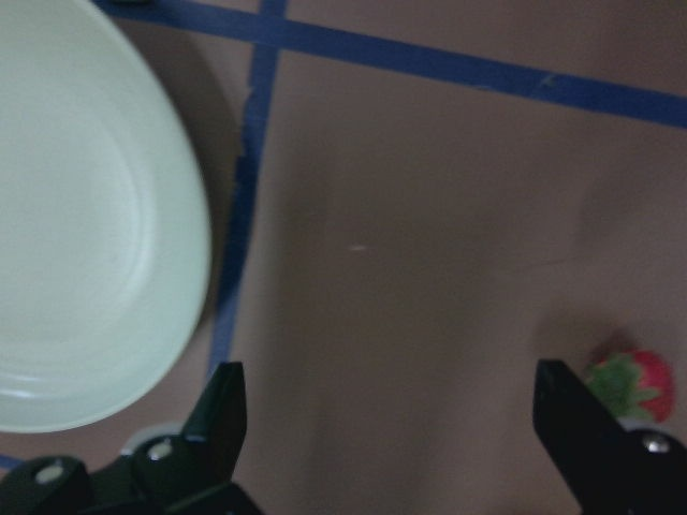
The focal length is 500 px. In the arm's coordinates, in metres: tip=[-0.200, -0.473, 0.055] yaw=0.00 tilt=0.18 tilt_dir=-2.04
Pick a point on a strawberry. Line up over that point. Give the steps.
Strawberry: pixel (630, 381)
Where the gripper would land: (393, 298)
Error right in the picture ≈ 0.091 m
Error up in the picture ≈ -0.022 m
Picture right, in the arm's axes = (cos(yaw), sin(yaw)) = (cos(0.00), sin(0.00)) = (1.000, 0.000)
Picture up, in the arm's axes = (-sin(yaw), cos(yaw)) = (0.000, 1.000)
Move = error right × picture right + error up × picture up = 0.091 × (1.000, 0.000) + (-0.022) × (0.000, 1.000) = (0.091, -0.022) m
New position = tip + move = (-0.200, -0.473) + (0.091, -0.022) = (-0.109, -0.495) m
Distance to move = √(0.091² + (-0.022)²) = 0.094 m
Lined up before the move (within 0.02 m)? 0.094 ≥ 0.02, so no
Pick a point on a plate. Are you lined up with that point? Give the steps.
Plate: pixel (105, 225)
Where the gripper would land: (393, 298)
Error right in the picture ≈ -0.119 m
Error up in the picture ≈ 0.032 m
Picture right, in the arm's axes = (cos(yaw), sin(yaw)) = (cos(0.00), sin(0.00)) = (1.000, 0.000)
Picture up, in the arm's axes = (-sin(yaw), cos(yaw)) = (0.000, 1.000)
Move = error right × picture right + error up × picture up = -0.119 × (1.000, 0.000) + 0.032 × (0.000, 1.000) = (-0.119, 0.032) m
New position = tip + move = (-0.200, -0.473) + (-0.119, 0.032) = (-0.319, -0.441) m
Distance to move = √((-0.119)² + 0.032²) = 0.123 m
Lined up (within 0.02 m)? 0.123 ≥ 0.02, so no
